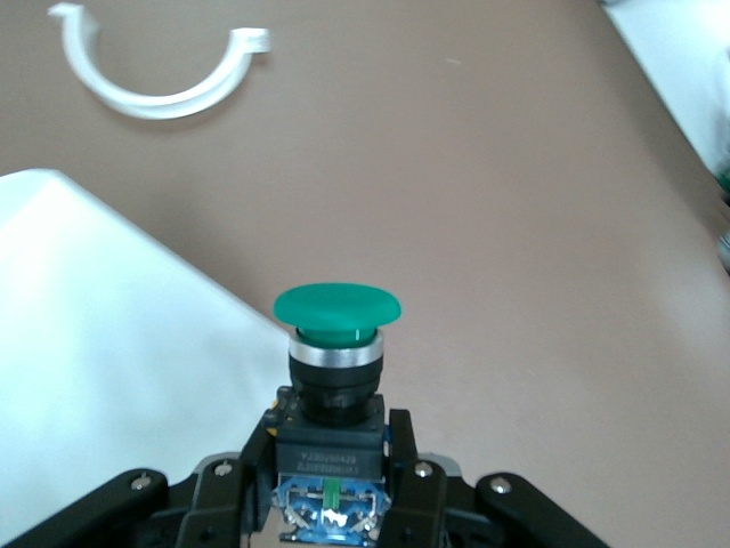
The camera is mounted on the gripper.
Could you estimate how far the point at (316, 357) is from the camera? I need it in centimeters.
13.0 cm
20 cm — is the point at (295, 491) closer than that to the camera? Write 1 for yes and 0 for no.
1
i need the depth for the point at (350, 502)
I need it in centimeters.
13.6 cm
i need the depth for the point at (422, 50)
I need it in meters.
0.447 m
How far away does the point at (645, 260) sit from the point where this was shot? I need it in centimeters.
42.3 cm
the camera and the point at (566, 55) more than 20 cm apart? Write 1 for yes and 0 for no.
1
